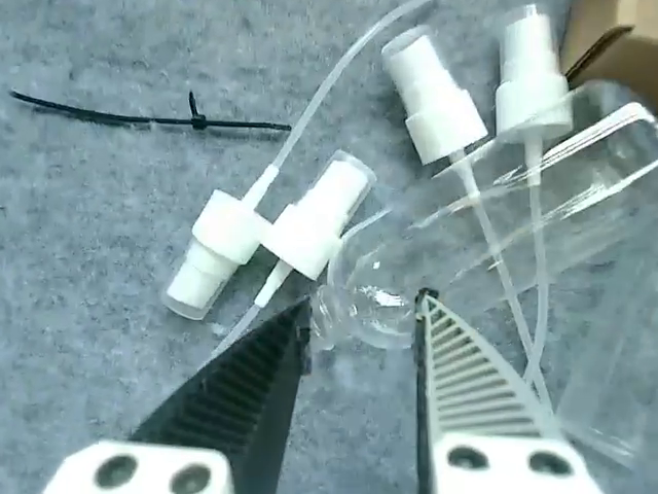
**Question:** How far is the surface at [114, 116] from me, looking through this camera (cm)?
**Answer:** Roughly 17.7 cm.

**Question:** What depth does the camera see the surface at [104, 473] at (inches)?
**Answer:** 2.9 in, roughly.

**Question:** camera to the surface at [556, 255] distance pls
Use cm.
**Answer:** Depth: 14.7 cm.

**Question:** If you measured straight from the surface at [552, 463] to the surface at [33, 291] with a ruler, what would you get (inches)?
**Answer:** I get 7.1 in.

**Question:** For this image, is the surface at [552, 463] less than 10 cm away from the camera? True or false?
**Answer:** true

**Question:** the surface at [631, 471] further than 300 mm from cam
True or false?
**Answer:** false

